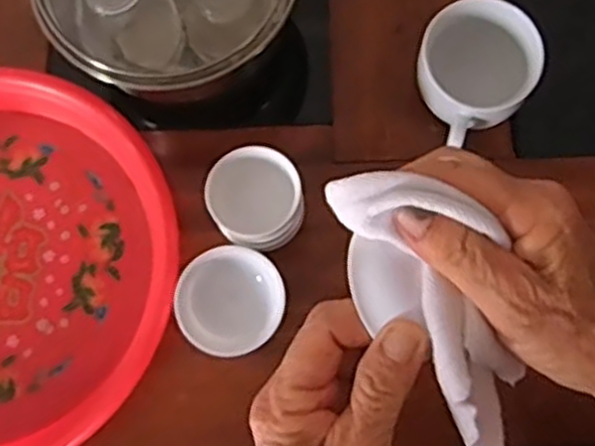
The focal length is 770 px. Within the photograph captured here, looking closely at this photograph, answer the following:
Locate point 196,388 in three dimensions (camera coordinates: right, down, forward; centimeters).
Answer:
(-6.2, 10.2, 50.6)

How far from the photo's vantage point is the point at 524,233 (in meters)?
0.287

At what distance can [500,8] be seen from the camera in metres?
0.469

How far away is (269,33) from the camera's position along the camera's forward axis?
0.487 meters

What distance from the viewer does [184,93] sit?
502 mm

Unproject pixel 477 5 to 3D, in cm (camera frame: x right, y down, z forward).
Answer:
(11.5, -13.8, 47.2)

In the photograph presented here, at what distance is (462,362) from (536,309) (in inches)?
1.34

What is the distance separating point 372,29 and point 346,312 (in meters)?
0.298

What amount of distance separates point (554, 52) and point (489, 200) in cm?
29.1

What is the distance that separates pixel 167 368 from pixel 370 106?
217 millimetres

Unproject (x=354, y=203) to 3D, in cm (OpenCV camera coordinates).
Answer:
(2.3, -0.9, 30.4)

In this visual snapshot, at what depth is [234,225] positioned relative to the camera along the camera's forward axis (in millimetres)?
455

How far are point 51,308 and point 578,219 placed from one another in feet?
1.152

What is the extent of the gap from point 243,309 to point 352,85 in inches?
6.87

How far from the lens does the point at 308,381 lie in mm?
302

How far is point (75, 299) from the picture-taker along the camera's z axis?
51.4 centimetres

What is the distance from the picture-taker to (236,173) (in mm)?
456

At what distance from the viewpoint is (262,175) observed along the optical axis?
1.509 feet
